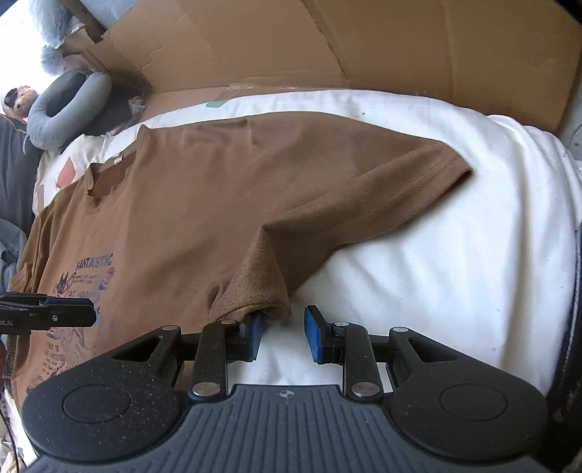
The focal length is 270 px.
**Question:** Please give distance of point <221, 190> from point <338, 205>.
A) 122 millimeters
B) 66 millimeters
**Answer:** A) 122 millimeters

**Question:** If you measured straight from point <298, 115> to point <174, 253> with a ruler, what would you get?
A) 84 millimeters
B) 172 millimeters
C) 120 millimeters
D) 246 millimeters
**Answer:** B) 172 millimeters

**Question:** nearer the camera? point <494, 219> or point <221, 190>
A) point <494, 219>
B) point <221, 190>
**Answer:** A) point <494, 219>

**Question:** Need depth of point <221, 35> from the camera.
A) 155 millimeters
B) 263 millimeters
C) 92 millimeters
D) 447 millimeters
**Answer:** B) 263 millimeters

